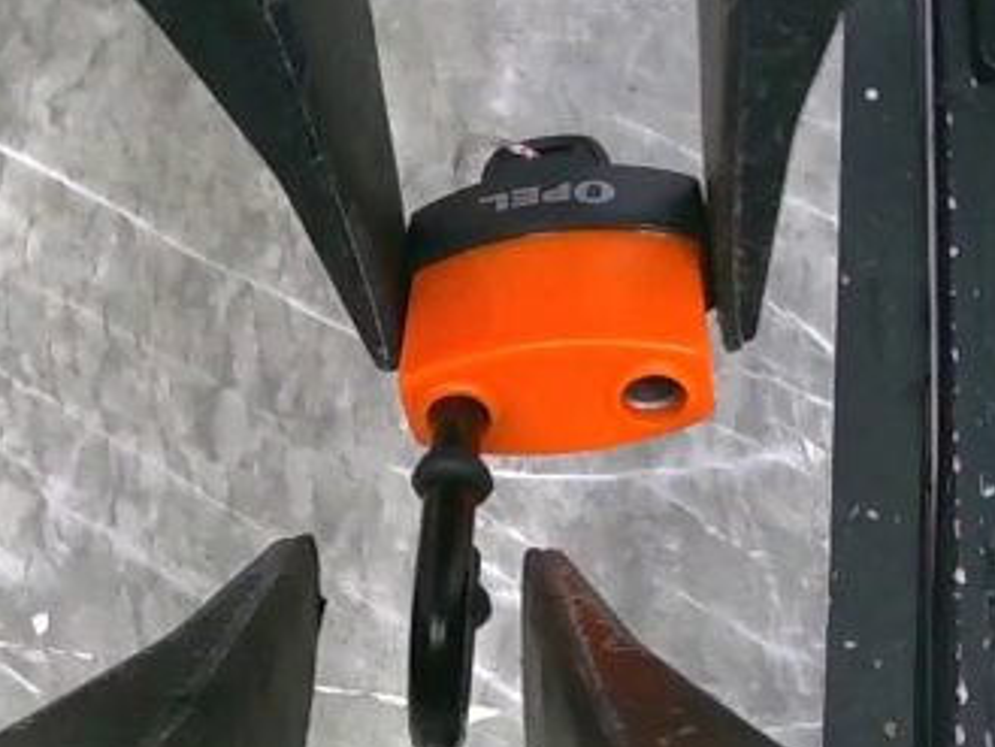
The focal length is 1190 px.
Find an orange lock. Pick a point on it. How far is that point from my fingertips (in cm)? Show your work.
Where the fingertips would meet: pixel (420, 575), depth ≈ 14.9 cm
Orange lock: pixel (554, 313), depth ≈ 15.5 cm
Ahead = object depth - fingertip depth = 15.5 - 14.9 = 0.6 cm
Right of the fingertips ≈ 1.7 cm
Down from the fingertips ≈ -3.3 cm
Distance = sqrt(ahead^2 + right^2 + down^2) = sqrt(0.6^2 + 1.7^2 + (-3.3)^2) = 3.8 cm
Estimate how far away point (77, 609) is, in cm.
38.8
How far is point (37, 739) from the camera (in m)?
0.09
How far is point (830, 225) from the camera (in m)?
0.43
